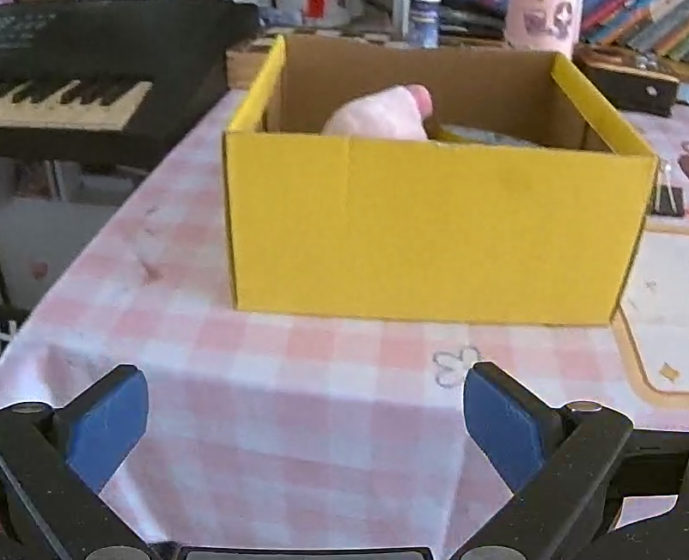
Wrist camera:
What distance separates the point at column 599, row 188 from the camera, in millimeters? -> Approximately 323 mm.
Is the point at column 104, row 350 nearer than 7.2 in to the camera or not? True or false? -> False.
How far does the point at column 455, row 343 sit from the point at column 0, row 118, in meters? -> Approximately 0.537 m.
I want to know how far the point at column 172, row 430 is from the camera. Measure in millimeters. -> Approximately 368 mm.
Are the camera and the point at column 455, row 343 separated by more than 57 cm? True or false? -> False.
